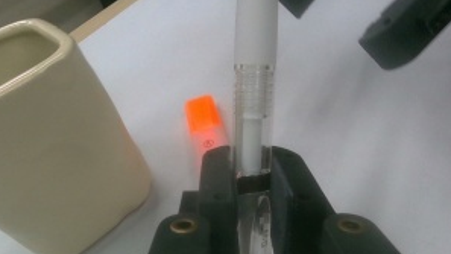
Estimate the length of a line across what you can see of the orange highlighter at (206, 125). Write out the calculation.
Physical span ≈ 2.3 cm
Edge pixels: (191, 131), (221, 121)
Apparent span = √((221 - 191)² + (131 - 121)²) = 32 px
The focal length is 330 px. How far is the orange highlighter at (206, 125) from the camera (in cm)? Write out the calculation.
Distance = focal length × physical span / apparent span = 330 × 2.3 / 32 = 23.7 cm
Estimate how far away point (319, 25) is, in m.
0.32
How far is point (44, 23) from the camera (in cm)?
17.4
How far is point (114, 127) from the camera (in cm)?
17.2
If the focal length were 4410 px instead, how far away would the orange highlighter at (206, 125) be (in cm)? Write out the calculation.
Distance = focal length × physical span / apparent span = 4410 × 2.3 / 32 = 317.0 cm
